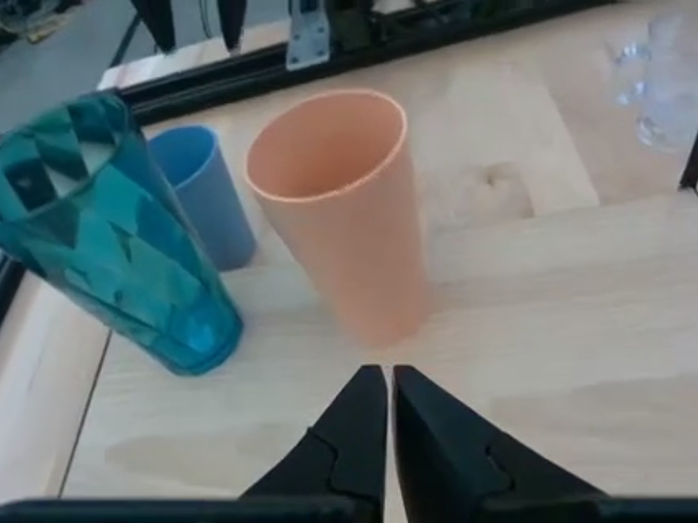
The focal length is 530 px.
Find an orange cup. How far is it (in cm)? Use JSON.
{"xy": [344, 204], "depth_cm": 21.8}
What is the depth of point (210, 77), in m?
0.65
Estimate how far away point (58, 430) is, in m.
0.41
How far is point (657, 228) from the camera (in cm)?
31.6
